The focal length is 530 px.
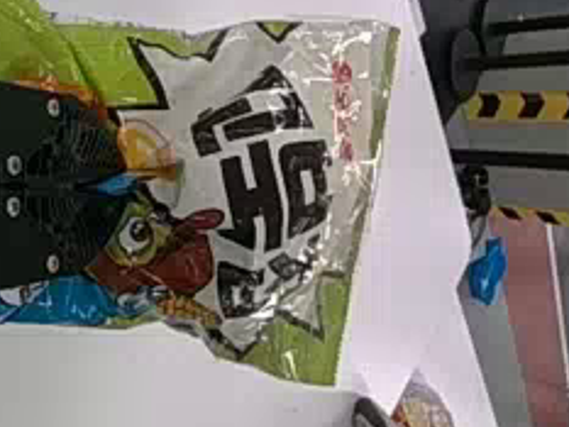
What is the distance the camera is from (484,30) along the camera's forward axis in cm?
253.1

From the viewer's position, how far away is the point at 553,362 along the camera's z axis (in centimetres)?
455.5

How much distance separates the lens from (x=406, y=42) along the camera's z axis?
0.565 metres

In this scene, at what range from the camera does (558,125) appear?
2.326m

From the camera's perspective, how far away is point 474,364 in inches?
38.33

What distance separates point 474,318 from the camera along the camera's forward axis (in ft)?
9.865

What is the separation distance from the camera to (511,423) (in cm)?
383.8

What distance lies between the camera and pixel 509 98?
235.8cm

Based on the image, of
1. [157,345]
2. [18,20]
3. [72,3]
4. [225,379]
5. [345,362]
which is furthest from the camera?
[345,362]

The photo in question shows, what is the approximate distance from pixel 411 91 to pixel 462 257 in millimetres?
283

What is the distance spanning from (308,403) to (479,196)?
232.6cm

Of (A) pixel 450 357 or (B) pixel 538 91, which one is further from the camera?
(B) pixel 538 91

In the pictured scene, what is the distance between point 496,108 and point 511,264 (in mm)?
1339

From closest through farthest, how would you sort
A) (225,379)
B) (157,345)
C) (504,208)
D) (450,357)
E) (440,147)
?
(157,345) → (225,379) → (440,147) → (450,357) → (504,208)

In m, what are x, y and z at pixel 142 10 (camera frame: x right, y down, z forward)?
(-0.090, -0.129, 0.328)

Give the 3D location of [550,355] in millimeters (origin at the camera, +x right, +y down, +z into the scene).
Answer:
(2227, 1183, 4479)

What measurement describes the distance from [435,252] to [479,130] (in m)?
2.073

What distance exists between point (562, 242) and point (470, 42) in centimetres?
258.4

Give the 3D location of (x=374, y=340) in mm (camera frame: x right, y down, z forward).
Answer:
(100, 140, 595)

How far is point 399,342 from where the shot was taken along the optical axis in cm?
63.9

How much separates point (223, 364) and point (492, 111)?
2.308 m

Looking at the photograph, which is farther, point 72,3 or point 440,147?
point 440,147

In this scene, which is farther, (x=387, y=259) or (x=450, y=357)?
(x=450, y=357)
